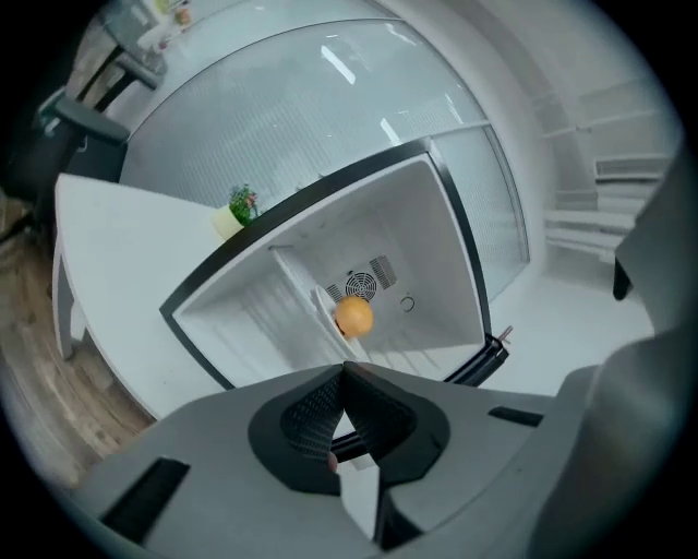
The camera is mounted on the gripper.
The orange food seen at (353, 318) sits 25.2 centimeters from the camera.
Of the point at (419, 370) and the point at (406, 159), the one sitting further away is the point at (419, 370).
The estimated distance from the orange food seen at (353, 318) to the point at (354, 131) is 77.0 centimeters.
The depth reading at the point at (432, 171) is 17.8 centimeters.
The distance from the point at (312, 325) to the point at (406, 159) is 39.5 centimeters.
